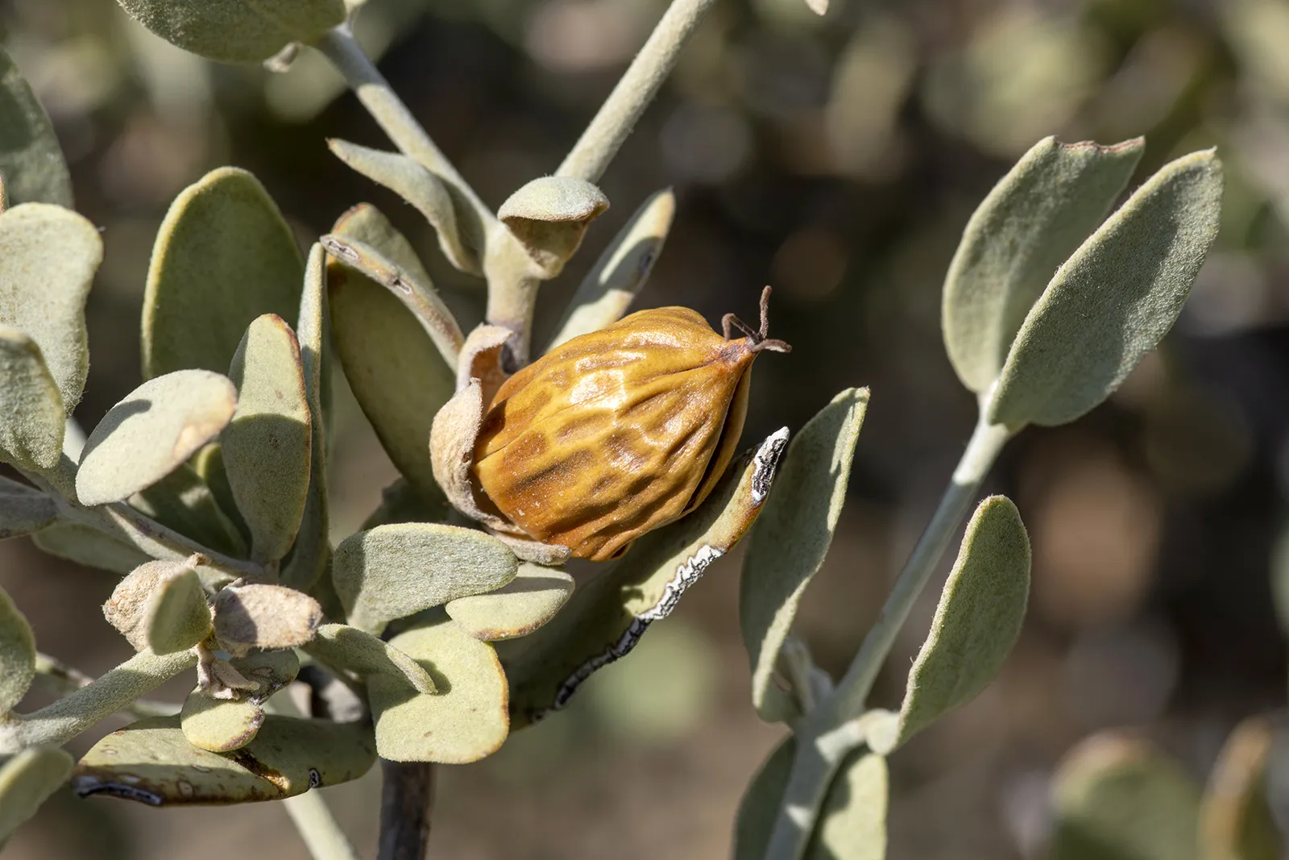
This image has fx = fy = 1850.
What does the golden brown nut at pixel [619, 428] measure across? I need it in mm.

13 mm

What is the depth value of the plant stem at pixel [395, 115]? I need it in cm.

12.9 cm

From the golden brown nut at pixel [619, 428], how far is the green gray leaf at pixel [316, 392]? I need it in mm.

19 mm

